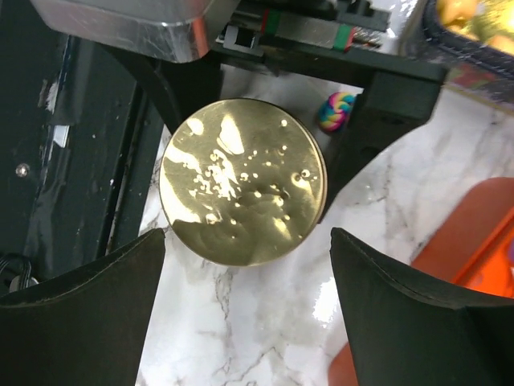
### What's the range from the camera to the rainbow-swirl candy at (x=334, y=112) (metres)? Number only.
0.198

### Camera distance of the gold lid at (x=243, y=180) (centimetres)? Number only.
14.9

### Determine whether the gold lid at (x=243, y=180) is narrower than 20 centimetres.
Yes

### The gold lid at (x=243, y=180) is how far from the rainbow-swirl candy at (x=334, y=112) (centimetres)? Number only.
8.6

